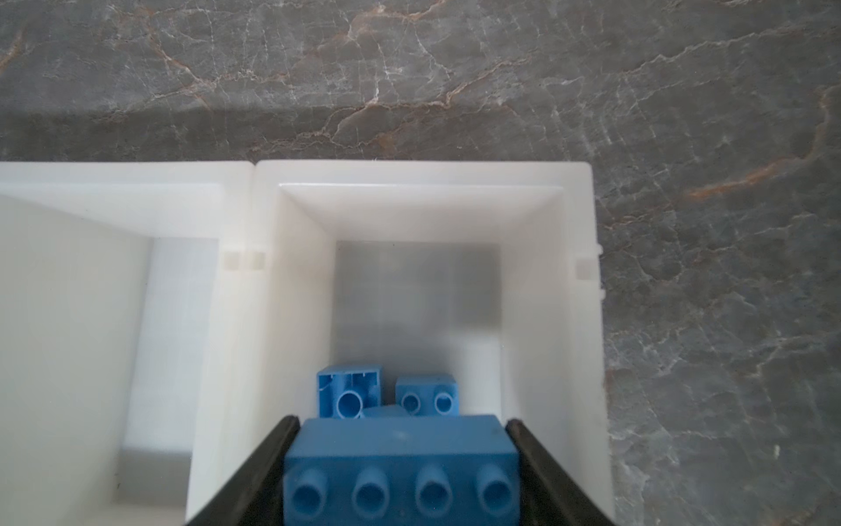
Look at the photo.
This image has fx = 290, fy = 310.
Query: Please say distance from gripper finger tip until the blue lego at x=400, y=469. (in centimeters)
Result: 3 cm
